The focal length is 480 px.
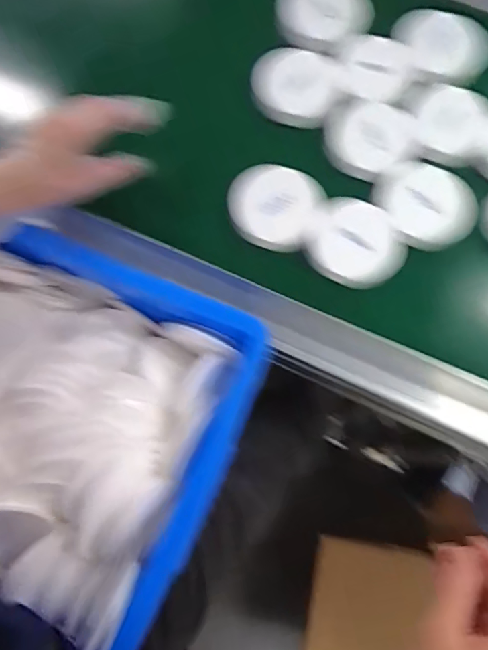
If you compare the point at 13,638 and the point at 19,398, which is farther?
the point at 19,398

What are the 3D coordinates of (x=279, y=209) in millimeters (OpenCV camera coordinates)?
(33, -109, 452)

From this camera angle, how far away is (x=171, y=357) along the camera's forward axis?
425 millimetres

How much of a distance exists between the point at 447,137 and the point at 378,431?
24.67 inches

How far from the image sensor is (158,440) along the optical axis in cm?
39.7

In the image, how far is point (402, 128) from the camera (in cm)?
48.3

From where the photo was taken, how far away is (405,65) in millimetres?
502

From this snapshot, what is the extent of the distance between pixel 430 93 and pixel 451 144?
61 mm

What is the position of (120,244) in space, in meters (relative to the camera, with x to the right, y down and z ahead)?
(-0.112, -0.073, 0.433)

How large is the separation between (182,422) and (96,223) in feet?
0.634

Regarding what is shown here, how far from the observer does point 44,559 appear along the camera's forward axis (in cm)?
35.5

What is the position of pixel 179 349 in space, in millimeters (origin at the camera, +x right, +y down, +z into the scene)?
(-59, 22, 433)

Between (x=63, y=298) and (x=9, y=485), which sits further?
(x=63, y=298)

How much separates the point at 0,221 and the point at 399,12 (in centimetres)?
46.8

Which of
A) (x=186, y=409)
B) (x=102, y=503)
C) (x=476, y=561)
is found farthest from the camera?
(x=186, y=409)

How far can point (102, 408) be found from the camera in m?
0.376

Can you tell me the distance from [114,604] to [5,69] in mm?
657

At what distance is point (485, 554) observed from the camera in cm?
30.3

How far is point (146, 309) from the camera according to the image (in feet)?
1.413

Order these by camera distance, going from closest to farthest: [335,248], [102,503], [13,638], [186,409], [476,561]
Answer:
[13,638]
[476,561]
[102,503]
[186,409]
[335,248]

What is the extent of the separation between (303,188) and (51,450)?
1.052ft

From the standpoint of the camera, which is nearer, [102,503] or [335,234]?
[102,503]

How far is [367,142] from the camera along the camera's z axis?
0.474 m
